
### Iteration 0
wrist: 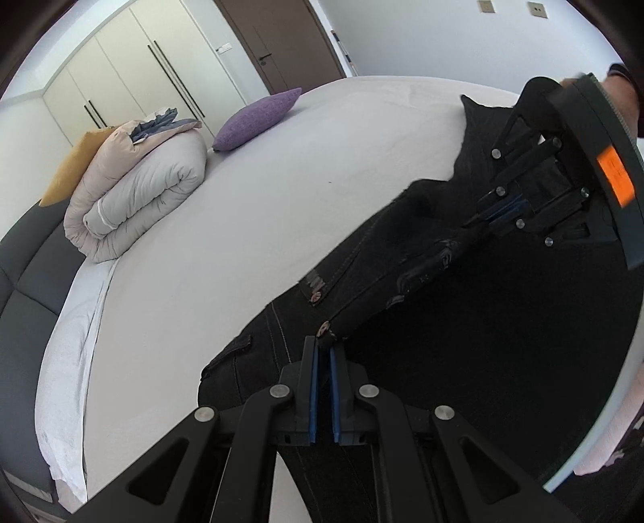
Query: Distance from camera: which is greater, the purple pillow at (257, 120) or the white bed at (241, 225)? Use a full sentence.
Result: Between the purple pillow at (257, 120) and the white bed at (241, 225), the one lying at greater depth is the purple pillow.
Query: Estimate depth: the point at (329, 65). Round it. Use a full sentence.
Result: Seen from the camera, the point at (329, 65) lies at a depth of 190 centimetres.
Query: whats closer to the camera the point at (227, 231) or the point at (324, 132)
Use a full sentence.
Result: From the camera's viewpoint, the closer of the point at (227, 231) and the point at (324, 132) is the point at (227, 231).
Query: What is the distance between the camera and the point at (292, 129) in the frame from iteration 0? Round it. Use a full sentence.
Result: The depth of the point at (292, 129) in the frame from iteration 0 is 65 centimetres.

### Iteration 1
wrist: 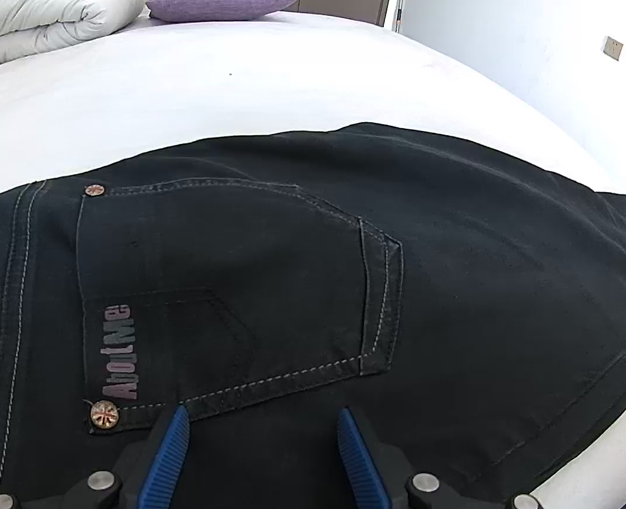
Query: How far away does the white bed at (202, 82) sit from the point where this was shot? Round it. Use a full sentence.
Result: From the lens, the white bed at (202, 82) is about 36 centimetres away.
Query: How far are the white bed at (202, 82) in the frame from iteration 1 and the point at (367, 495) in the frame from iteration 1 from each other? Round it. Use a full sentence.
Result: The point at (367, 495) in the frame from iteration 1 lies at a distance from the white bed at (202, 82) in the frame from iteration 1 of about 40 centimetres.

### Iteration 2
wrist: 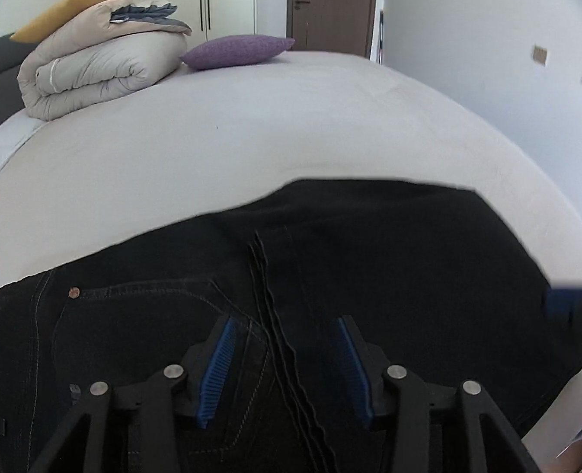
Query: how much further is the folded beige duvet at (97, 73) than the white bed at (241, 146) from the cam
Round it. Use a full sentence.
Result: Taking the white bed at (241, 146) as the reference, the folded beige duvet at (97, 73) is farther away by 23 centimetres.
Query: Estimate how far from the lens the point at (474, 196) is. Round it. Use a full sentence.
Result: The image puts the point at (474, 196) at a depth of 23 centimetres.
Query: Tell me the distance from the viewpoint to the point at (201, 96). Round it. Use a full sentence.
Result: The camera sees the point at (201, 96) at a depth of 49 centimetres.
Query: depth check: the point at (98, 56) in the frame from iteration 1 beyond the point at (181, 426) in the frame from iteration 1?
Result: yes

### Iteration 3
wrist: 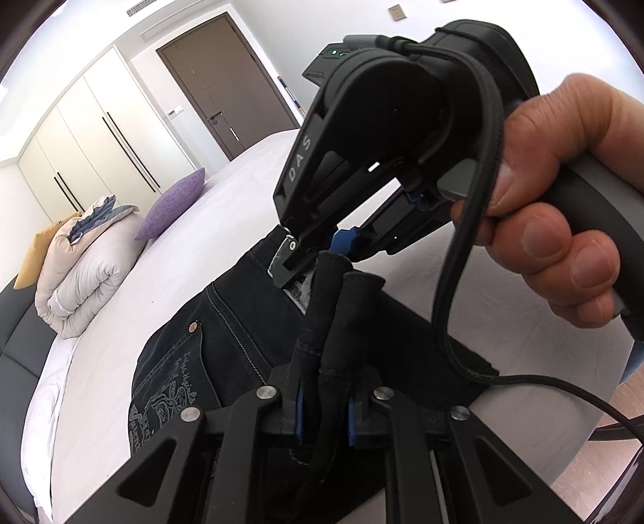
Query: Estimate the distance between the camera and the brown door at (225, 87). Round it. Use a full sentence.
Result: The image puts the brown door at (225, 87) at a depth of 211 centimetres.
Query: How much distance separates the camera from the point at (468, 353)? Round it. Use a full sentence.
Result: From where the picture was taken, the point at (468, 353) is about 13 centimetres away.
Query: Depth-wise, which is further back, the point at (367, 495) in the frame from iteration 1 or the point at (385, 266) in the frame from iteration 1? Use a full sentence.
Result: Between the point at (367, 495) in the frame from iteration 1 and the point at (385, 266) in the frame from iteration 1, the more distant from the lens is the point at (385, 266) in the frame from iteration 1.
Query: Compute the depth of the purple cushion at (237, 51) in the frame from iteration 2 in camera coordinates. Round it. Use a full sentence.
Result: The distance between the lens and the purple cushion at (237, 51) in the frame from iteration 2 is 73 centimetres.
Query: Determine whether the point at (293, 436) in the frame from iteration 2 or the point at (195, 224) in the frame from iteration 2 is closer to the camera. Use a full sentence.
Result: Of the point at (293, 436) in the frame from iteration 2 and the point at (195, 224) in the frame from iteration 2, the lower depth value goes to the point at (293, 436) in the frame from iteration 2.
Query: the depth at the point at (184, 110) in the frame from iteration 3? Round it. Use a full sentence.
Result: The estimated depth of the point at (184, 110) in the frame from iteration 3 from the camera is 201 centimetres.
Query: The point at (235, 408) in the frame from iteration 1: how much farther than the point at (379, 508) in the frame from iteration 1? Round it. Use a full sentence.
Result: Relative to the point at (379, 508) in the frame from iteration 1, the point at (235, 408) in the frame from iteration 1 is further back by 4 centimetres.
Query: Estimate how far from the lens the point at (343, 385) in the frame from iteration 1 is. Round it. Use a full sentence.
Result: The distance from the camera to the point at (343, 385) in the frame from iteration 1 is 12 centimetres.
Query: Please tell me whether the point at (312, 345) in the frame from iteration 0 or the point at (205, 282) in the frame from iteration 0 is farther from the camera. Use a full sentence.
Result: Out of the point at (312, 345) in the frame from iteration 0 and the point at (205, 282) in the frame from iteration 0, the one further from the camera is the point at (205, 282) in the frame from iteration 0.
